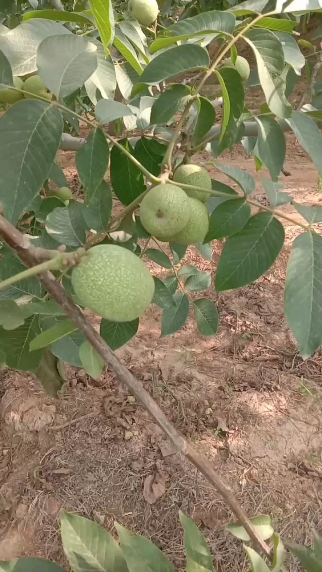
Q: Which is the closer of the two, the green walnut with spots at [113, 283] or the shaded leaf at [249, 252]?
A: The green walnut with spots is closer.
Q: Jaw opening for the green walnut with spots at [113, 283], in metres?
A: Around 0.044 m, I'd say.
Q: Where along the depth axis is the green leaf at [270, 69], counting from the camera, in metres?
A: Approximately 0.551 m.
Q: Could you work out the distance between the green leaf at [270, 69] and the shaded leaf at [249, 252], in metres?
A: My estimate is 0.143 m.
